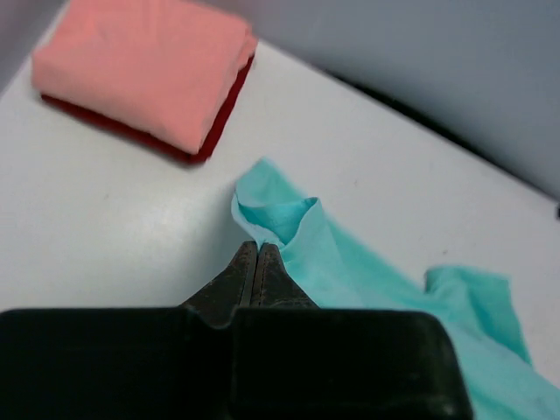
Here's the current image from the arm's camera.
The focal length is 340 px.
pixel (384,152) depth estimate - 610 millimetres.
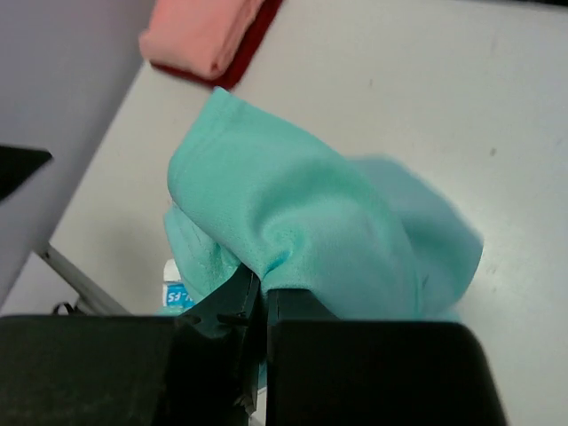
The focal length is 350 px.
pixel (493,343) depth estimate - 412 millimetres.
